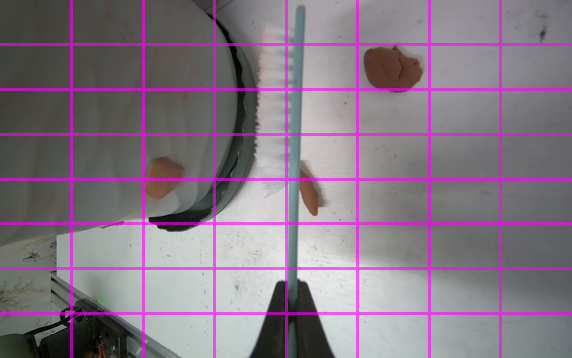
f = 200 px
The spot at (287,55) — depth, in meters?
0.090
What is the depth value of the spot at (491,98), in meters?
0.115
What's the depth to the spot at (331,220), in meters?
0.158
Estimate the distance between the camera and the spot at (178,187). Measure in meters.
0.155
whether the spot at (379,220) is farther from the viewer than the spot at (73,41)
Yep
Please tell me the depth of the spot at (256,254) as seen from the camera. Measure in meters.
0.193
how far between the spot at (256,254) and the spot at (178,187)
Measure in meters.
0.090
